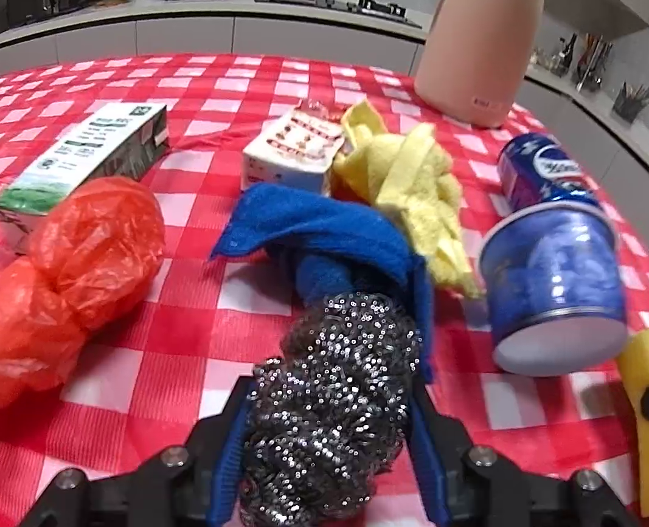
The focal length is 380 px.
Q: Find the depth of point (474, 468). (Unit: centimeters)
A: approx. 6.7 centimeters
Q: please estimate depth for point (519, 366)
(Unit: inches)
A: approx. 6.2 inches
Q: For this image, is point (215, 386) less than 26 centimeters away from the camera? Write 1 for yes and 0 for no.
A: 1
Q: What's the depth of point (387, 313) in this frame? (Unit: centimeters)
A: approx. 11.7 centimeters
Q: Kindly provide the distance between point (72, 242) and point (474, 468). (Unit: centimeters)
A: approx. 14.5 centimeters
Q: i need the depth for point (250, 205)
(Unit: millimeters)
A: approx. 173 millimeters
